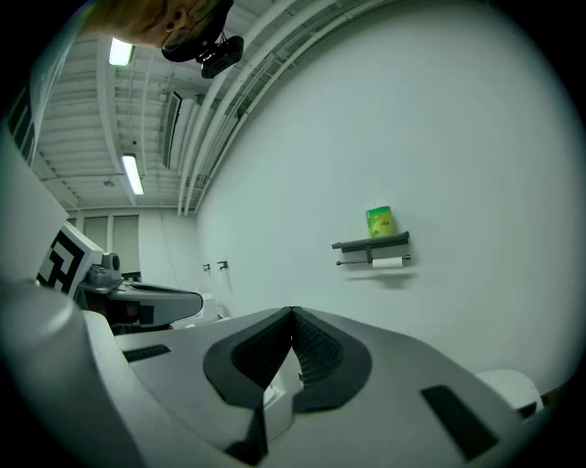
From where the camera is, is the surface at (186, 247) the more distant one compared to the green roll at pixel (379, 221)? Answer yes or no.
yes
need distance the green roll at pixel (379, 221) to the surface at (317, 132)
60 centimetres
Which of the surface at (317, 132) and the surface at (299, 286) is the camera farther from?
the surface at (299, 286)
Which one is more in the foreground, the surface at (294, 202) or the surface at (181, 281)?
the surface at (294, 202)
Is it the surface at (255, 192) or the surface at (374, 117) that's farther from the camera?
the surface at (255, 192)
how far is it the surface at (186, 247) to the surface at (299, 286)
375 centimetres
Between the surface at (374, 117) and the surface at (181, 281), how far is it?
443 centimetres
